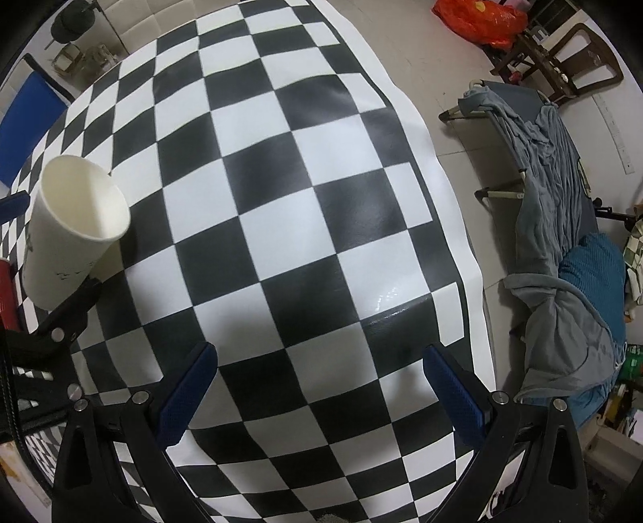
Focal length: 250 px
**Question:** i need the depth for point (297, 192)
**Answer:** 14.1 cm.

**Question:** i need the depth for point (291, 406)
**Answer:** 14.4 cm.

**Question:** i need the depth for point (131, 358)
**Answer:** 13.7 cm.

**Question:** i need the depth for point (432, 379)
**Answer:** 10.4 cm.

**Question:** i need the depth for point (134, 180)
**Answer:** 13.5 cm.

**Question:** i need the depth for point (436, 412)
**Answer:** 14.9 cm.

